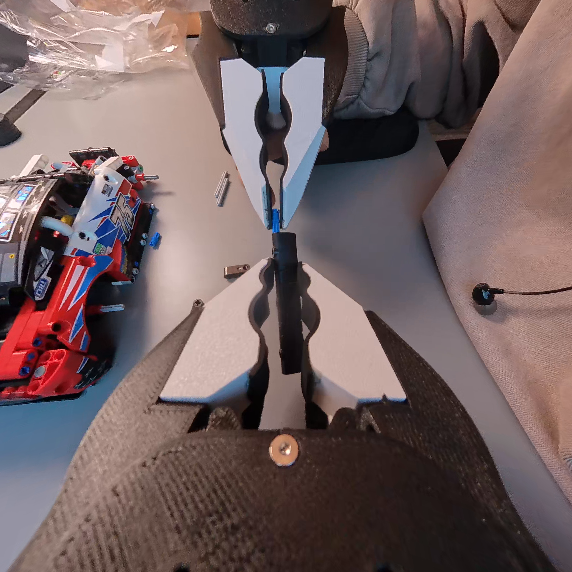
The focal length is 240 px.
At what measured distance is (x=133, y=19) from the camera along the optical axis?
0.40 metres

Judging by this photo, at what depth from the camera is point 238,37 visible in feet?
0.47

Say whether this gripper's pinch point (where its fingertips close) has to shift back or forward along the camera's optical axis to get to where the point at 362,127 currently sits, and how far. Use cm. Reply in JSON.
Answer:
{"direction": "forward", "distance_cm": 11.8}

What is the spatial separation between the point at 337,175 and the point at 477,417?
24.1 cm

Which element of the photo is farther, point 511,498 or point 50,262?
point 50,262

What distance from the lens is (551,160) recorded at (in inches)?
5.33

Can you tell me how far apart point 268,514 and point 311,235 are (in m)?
0.20

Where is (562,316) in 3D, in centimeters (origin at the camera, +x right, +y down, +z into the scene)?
(14.5, 1.6, 12.6)

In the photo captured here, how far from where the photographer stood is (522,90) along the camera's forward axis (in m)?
0.15

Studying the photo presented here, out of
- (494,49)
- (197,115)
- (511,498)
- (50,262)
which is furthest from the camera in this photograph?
(197,115)

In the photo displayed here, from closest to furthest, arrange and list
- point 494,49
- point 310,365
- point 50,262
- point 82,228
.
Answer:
point 310,365
point 50,262
point 82,228
point 494,49

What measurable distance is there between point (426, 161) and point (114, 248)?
32.1 centimetres

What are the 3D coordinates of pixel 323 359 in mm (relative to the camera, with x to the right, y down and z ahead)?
(12, 23, 75)

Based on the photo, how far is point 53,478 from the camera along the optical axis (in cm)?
14.3

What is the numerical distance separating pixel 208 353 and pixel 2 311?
0.530 ft

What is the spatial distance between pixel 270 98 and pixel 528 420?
10.23 inches

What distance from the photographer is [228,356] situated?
75mm

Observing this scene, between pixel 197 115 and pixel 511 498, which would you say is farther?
pixel 197 115

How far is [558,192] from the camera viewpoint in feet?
0.44

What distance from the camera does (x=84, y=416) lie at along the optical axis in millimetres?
159

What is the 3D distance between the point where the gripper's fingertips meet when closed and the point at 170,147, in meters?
0.27

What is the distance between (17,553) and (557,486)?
292mm

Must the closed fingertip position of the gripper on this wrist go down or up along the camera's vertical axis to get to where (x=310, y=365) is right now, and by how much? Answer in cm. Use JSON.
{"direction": "down", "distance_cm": 3.8}

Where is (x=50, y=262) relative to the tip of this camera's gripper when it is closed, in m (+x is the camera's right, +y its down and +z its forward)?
(-0.152, -0.001, 0.002)

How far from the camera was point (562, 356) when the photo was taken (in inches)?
4.83

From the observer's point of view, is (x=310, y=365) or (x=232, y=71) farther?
(x=232, y=71)

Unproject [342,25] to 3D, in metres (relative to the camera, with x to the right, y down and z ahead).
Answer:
(0.034, -0.157, 0.144)
